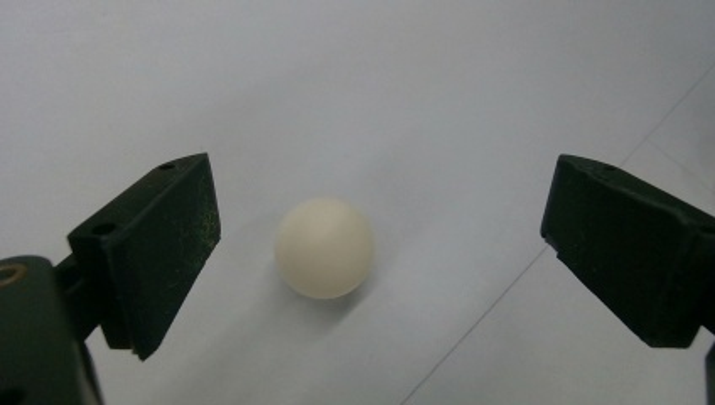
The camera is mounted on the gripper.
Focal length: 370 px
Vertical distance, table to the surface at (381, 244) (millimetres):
0
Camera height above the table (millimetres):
159
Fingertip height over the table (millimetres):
66
